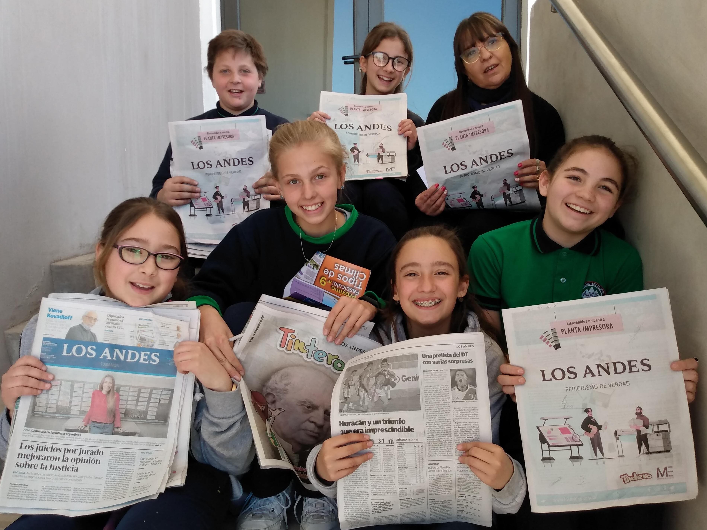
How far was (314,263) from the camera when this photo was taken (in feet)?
4.78

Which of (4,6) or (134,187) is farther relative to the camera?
(134,187)

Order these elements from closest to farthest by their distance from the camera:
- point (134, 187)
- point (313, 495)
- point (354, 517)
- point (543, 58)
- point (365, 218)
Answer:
point (354, 517) → point (313, 495) → point (365, 218) → point (543, 58) → point (134, 187)

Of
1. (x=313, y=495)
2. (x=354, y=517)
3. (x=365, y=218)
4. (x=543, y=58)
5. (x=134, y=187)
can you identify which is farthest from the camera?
(x=134, y=187)

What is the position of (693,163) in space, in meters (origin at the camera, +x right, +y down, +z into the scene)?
(0.59, -0.17, 0.91)

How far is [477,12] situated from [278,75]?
2.35 m

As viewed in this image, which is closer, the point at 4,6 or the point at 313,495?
the point at 313,495

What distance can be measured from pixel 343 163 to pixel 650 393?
1042mm

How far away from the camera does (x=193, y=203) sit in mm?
1934

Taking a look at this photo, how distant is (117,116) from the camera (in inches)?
102

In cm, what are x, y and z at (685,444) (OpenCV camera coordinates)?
(64, 35, 101)

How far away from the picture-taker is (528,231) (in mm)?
1482

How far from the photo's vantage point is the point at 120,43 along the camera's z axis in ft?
8.66

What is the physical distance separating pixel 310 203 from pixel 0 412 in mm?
977

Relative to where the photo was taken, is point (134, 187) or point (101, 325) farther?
point (134, 187)

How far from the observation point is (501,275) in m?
1.46

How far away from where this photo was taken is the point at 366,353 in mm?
1126

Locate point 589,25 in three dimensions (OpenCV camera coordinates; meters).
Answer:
(0.59, -0.59, 1.31)

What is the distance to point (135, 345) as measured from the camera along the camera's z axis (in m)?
1.13

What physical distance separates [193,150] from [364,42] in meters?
0.88

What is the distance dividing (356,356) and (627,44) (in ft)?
3.39

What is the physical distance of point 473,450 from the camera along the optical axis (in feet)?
3.36

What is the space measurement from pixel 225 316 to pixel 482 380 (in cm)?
72
